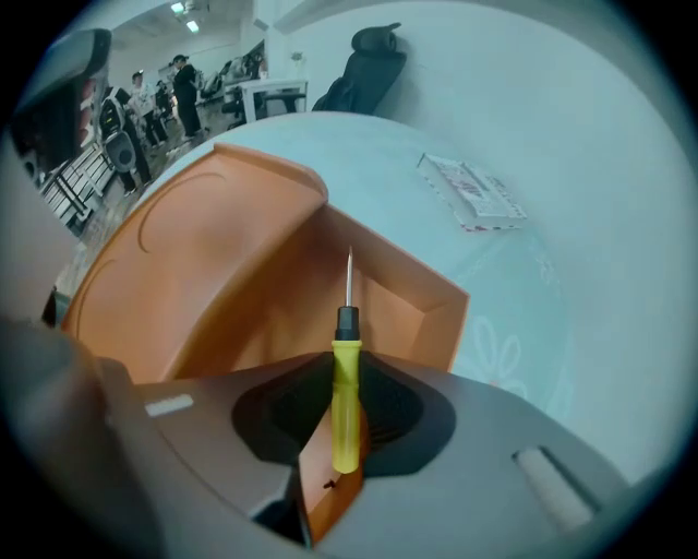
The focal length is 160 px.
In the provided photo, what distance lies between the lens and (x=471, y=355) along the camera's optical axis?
6.10 inches

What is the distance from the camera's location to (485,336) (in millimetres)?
167

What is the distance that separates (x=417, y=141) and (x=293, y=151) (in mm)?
368

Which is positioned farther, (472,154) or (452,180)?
(472,154)

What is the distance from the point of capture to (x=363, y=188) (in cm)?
24.6

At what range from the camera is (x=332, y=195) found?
0.750 ft

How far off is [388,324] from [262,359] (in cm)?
12.5

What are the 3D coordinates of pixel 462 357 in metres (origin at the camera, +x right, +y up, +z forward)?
(0.128, -0.092, 0.153)

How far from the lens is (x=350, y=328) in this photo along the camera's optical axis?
0.109m

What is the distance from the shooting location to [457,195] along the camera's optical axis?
0.768 feet

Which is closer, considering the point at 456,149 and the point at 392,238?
the point at 392,238

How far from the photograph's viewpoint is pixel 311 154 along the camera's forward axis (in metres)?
0.274

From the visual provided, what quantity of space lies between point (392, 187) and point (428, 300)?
0.682 ft

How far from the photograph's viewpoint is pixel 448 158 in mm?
372

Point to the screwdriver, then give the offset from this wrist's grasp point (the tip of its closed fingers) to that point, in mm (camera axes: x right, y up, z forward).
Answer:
[345,405], offset (4, -34, -12)

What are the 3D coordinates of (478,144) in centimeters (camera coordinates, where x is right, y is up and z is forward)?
(45.2, 46.3, 39.5)

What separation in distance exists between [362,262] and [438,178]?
0.244 metres

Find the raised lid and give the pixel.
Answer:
(195, 250)

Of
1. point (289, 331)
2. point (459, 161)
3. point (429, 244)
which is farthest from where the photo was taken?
point (459, 161)
